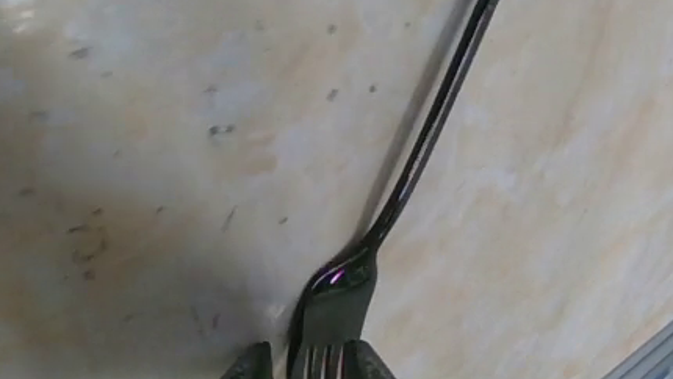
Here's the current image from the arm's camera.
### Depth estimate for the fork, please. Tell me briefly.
It's 0.156 metres away.

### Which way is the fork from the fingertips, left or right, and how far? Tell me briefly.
Roughly 0.004 metres to the right.

